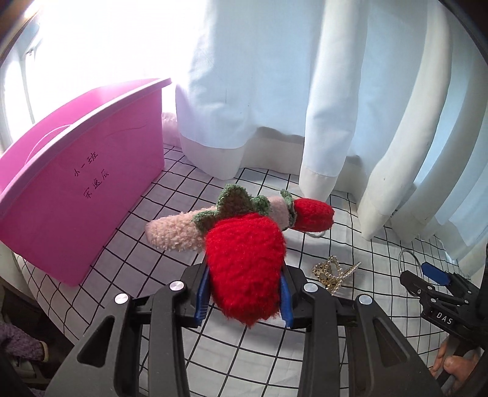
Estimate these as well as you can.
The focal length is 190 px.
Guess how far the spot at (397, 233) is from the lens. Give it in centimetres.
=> Approx. 30.2 cm.
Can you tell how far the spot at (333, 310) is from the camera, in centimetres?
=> Approx. 6.0 cm.
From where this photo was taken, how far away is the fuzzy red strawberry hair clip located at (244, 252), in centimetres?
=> Approx. 9.3 cm.
